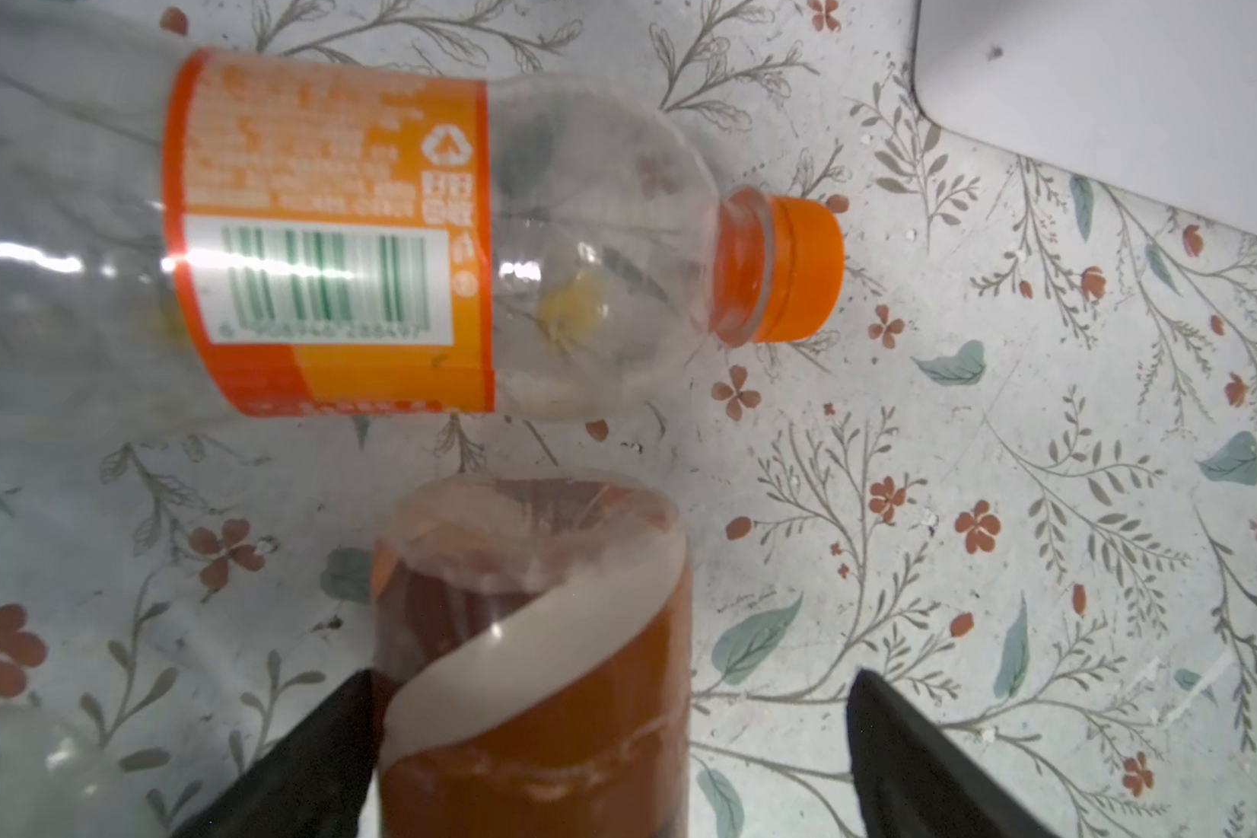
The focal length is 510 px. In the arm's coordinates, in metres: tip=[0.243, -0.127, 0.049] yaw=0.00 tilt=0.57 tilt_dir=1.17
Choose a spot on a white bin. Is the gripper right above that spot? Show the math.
White bin: at (1144, 56)
Where the gripper would land: (566, 627)
Offset right in the picture ≈ 0.134 m
Offset up in the picture ≈ 0.132 m
Picture right, in the arm's axes = (cos(yaw), sin(yaw)) = (cos(0.00), sin(0.00)) = (1.000, 0.000)
Picture up, in the arm's axes = (-sin(yaw), cos(yaw)) = (0.000, 1.000)
Move = offset right × picture right + offset up × picture up = 0.134 × (1.000, 0.000) + 0.132 × (0.000, 1.000) = (0.134, 0.132) m
Goal = tip + move = (0.243, -0.127) + (0.134, 0.132) = (0.377, 0.005) m
Length of the move = √(0.134² + 0.132²) = 0.188 m
Lined up (within 0.02 m)? 0.188 ≥ 0.02, so no
